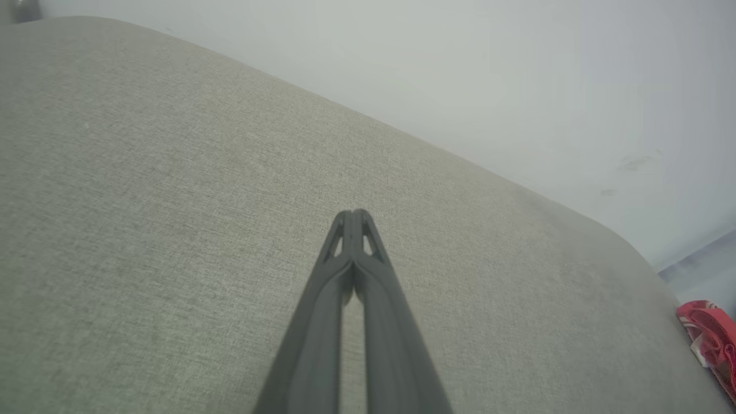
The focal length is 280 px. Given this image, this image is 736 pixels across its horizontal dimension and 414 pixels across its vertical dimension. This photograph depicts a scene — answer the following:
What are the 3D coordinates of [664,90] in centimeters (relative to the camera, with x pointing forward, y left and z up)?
(58.8, -65.4, 23.3)

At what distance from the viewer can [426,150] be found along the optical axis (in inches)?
17.94

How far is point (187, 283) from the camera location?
0.167 meters

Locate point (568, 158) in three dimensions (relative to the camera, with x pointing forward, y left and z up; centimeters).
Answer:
(70.0, -50.6, 9.6)

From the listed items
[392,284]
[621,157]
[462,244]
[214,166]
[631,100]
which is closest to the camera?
[392,284]

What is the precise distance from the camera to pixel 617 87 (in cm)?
59.2

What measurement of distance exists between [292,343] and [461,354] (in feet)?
0.650

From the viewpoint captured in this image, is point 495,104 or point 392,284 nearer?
point 392,284

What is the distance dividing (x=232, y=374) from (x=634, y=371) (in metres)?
0.386

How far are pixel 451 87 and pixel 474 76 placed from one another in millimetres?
49

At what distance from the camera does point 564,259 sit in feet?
1.210

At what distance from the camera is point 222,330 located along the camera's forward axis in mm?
160

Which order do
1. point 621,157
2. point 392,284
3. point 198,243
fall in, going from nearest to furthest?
point 392,284
point 198,243
point 621,157

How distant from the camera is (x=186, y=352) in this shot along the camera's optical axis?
14.7 centimetres

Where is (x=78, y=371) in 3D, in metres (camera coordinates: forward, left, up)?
(0.123, 0.135, -0.082)

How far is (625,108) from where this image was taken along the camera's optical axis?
618mm

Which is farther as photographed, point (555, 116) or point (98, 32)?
point (555, 116)

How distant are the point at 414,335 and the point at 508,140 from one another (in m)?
0.718

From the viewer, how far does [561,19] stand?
1.707 feet

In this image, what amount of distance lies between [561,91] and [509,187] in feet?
1.004

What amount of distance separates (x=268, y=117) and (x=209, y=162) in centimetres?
11.1

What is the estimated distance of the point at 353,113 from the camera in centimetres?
44.7

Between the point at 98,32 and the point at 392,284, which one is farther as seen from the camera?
the point at 98,32
